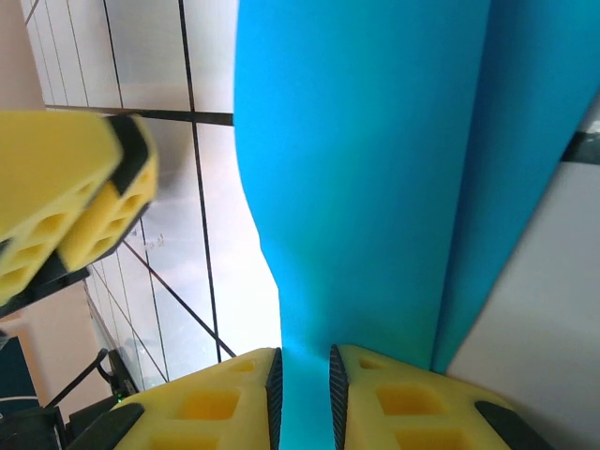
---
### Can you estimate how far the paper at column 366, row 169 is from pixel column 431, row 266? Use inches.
0.9 inches.

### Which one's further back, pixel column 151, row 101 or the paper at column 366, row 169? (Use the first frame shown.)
Pixel column 151, row 101.

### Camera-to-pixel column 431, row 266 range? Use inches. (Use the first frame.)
2.7 inches.

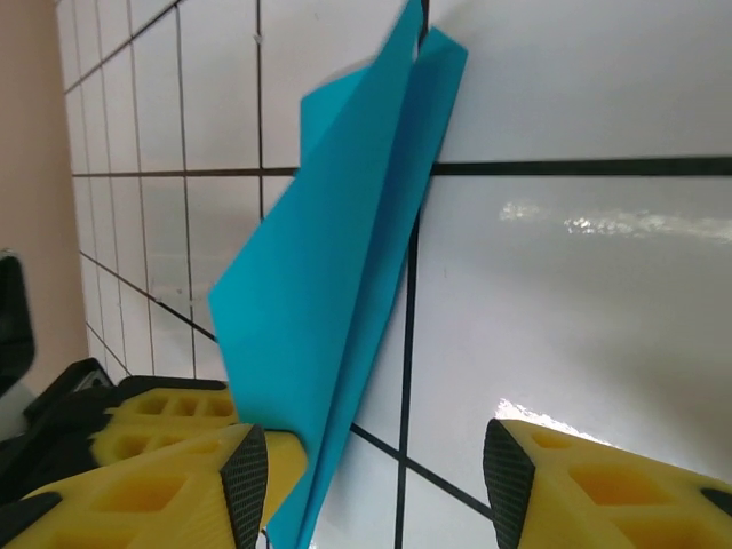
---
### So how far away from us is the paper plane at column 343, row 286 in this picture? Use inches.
5.2 inches.

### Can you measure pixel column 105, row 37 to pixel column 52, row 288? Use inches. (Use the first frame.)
5.7 inches.

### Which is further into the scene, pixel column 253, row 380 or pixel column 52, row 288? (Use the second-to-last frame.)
Pixel column 52, row 288.

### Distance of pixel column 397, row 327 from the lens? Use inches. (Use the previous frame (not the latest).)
3.0 inches.

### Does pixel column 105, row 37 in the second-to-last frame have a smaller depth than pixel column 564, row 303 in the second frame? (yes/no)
No.

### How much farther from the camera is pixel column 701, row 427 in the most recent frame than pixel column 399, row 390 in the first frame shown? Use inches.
0.8 inches.

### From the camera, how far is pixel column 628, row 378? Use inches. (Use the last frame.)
4.0 inches.

